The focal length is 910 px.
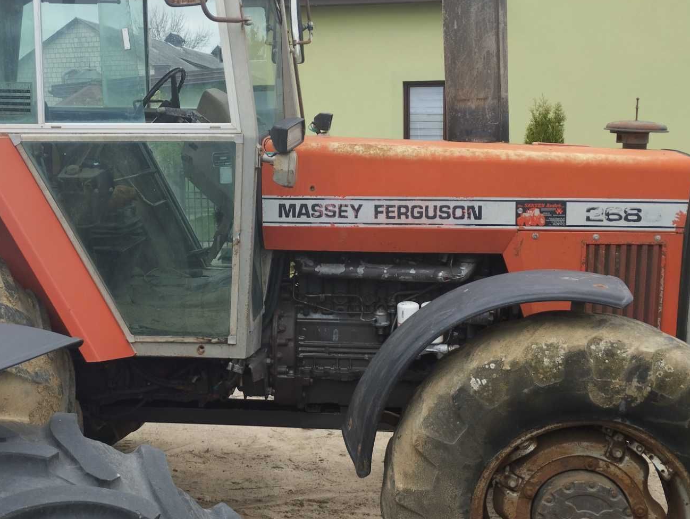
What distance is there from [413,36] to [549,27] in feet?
6.25

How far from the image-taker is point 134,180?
313 centimetres

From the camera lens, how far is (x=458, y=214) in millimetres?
3264

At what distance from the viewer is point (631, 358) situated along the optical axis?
268 cm

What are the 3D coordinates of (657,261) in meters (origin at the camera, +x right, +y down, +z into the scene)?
(1.12, 0.01, 3.32)

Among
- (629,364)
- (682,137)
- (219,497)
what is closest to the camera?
(629,364)

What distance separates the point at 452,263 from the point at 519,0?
33.4 ft

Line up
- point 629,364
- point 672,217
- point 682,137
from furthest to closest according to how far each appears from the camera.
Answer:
1. point 682,137
2. point 672,217
3. point 629,364

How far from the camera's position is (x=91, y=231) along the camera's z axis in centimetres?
313

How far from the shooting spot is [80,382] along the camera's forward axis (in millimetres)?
3487

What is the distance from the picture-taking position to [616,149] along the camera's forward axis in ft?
11.2

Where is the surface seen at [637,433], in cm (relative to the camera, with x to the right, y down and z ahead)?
(86, 51, 275)

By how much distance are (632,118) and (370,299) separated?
10166 mm

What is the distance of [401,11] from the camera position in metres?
13.1

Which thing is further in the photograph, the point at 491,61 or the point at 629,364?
the point at 491,61

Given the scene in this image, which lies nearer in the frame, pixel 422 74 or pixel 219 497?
pixel 219 497

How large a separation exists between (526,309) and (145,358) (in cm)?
143

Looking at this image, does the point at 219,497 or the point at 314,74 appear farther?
the point at 314,74

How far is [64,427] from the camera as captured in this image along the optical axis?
1.85 m

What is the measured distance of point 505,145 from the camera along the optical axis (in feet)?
11.1

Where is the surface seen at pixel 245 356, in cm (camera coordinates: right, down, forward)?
(-35, 34, 323)

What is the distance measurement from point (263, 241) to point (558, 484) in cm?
131

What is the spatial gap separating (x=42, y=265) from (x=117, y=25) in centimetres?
86
